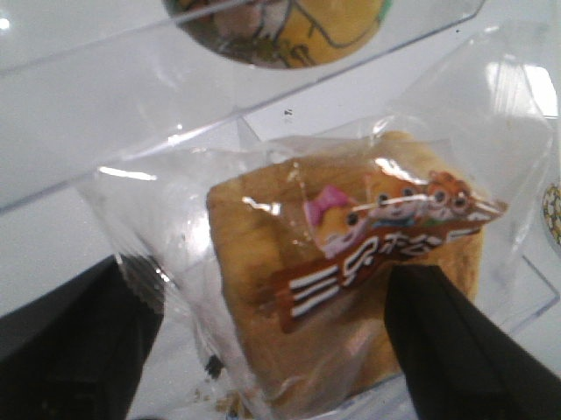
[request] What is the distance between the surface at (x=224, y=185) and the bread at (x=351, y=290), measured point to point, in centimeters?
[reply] about 4.3 centimeters
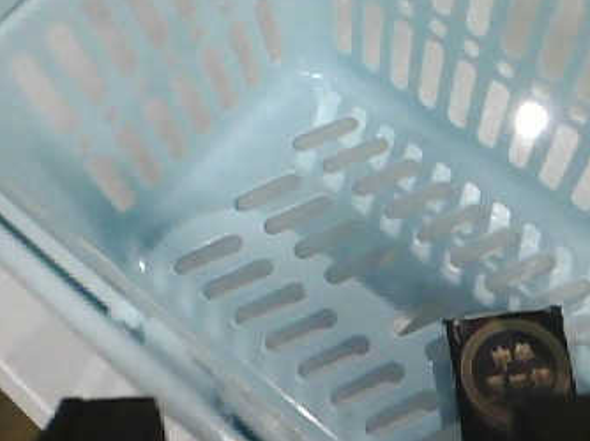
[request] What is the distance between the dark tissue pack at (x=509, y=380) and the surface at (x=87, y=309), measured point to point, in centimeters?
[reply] about 20.7 centimeters
